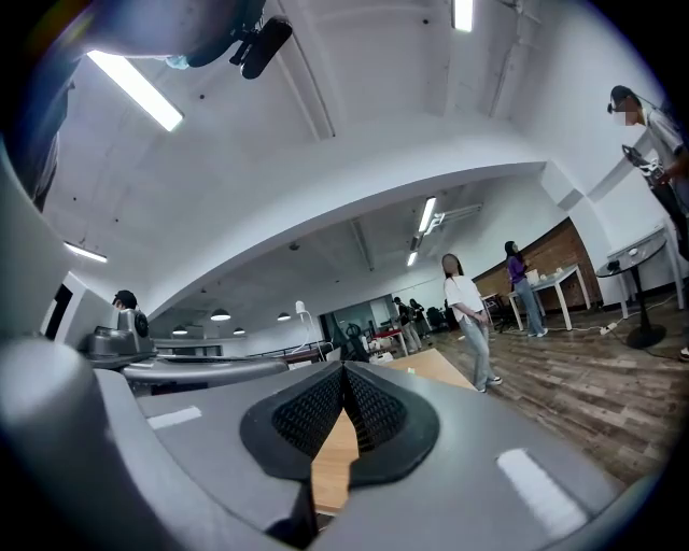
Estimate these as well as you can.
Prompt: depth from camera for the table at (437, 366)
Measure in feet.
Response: 2.5

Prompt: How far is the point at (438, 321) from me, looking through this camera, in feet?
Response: 16.6

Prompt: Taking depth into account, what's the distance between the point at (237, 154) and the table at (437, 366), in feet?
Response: 10.1

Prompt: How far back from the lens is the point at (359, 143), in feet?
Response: 5.3

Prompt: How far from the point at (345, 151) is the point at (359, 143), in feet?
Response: 0.7

